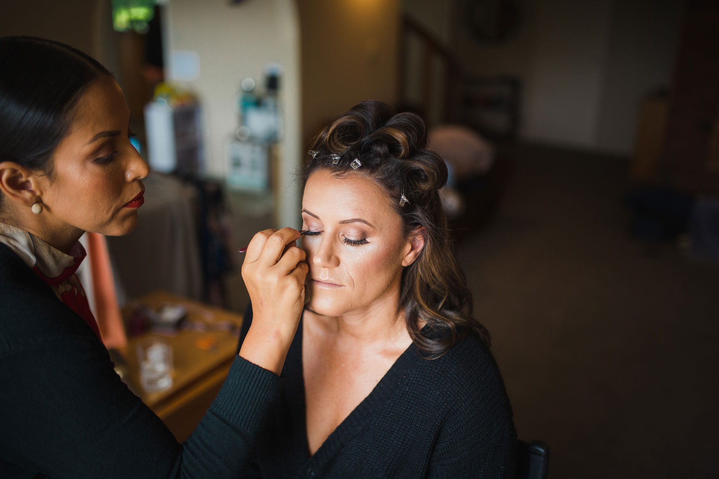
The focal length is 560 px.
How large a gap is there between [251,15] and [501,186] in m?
3.11

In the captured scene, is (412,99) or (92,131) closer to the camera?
(92,131)

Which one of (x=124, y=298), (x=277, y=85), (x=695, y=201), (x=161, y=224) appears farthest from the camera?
(x=277, y=85)

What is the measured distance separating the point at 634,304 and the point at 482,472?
310 cm

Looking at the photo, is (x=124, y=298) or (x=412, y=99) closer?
(x=124, y=298)

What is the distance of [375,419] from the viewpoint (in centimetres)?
109

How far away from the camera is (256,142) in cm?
591

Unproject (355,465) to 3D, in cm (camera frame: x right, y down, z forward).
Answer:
(-1, 44, 109)

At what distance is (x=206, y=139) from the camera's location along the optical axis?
250 inches

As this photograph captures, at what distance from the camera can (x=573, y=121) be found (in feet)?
29.5

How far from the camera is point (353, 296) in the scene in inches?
41.4

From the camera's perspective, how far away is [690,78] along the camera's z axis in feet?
19.5

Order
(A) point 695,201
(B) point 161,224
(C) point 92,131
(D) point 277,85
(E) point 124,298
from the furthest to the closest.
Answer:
(D) point 277,85 → (A) point 695,201 → (B) point 161,224 → (E) point 124,298 → (C) point 92,131

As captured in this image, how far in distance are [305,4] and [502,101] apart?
616cm

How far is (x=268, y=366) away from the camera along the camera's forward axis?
797 millimetres

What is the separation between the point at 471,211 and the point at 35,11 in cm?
346

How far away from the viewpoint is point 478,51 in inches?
379

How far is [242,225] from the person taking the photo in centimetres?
494

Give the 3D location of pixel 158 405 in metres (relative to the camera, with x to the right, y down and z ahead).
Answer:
(-0.57, 0.48, 1.61)

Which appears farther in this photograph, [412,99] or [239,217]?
[412,99]

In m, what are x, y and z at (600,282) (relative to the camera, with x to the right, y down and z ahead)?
(1.73, 0.31, 4.05)

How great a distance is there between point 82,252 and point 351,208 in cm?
45

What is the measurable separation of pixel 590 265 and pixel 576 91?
17.6 ft
